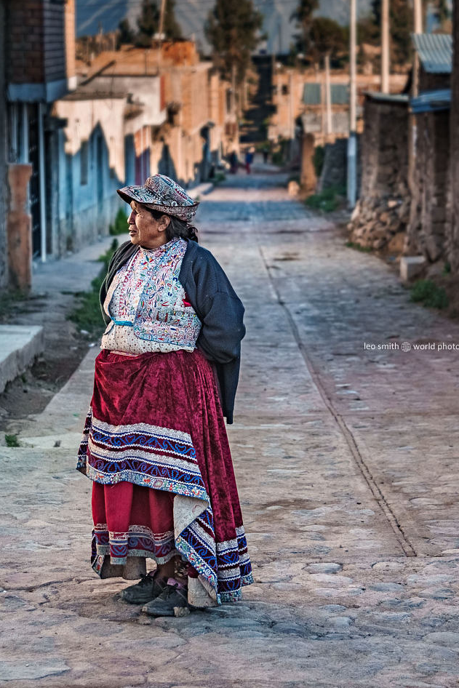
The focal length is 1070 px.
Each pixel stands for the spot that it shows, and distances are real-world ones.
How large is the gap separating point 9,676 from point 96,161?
1912cm

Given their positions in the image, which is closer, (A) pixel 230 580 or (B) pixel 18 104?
(A) pixel 230 580

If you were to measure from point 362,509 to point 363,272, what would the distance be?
1126cm

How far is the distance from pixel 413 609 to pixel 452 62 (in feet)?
35.0

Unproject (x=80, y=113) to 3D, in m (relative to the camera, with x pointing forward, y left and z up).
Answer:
(19.57, 2.73, 4.22)

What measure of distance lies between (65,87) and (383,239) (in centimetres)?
655

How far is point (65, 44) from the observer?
16.0 metres

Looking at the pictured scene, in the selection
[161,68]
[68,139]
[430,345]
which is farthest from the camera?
[161,68]

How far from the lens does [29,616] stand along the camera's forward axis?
153 inches

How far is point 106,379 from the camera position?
157 inches

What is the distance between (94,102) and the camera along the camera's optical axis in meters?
21.3

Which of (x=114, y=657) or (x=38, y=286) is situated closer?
(x=114, y=657)

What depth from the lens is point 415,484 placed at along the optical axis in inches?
238

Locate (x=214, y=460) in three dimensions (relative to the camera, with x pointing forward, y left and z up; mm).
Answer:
(3976, 54, -435)

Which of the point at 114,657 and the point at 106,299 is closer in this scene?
the point at 114,657

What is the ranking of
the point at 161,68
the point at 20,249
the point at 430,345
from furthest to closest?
the point at 161,68 → the point at 20,249 → the point at 430,345

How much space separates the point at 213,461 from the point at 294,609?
2.13 feet

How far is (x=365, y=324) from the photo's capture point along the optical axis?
39.4 feet

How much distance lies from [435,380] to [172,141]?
30173 mm

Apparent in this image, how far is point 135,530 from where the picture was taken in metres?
3.95

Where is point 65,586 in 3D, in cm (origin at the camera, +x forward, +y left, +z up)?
(426, 66, -97)

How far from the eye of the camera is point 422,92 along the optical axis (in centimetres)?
1993

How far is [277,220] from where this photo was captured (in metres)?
27.3
